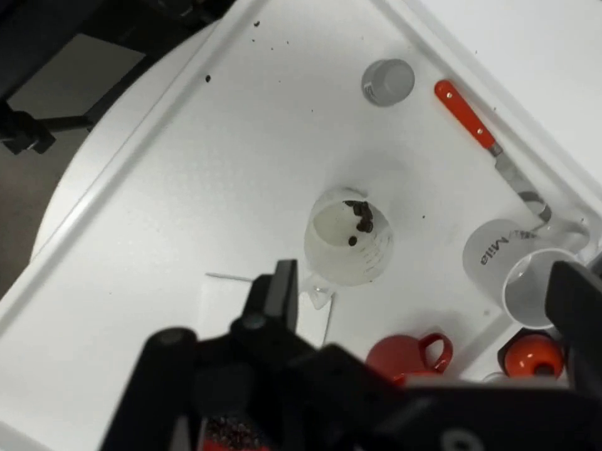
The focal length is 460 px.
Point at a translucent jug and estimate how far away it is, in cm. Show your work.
Pixel: (350, 260)
Edges: (304, 245), (391, 253)
Size in pixels = sqrt((391 - 304)**2 + (253 - 245)**2) = 87 px
Actual size ~ 8.8 cm
Depth = focal length * actual size / size in pixels = 460 * 8.8 / 87 = 46.5 cm
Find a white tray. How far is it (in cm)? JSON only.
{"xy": [183, 206], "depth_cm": 48.0}
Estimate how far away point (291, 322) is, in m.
0.131
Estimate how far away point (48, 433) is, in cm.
54.9
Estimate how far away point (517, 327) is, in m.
0.519
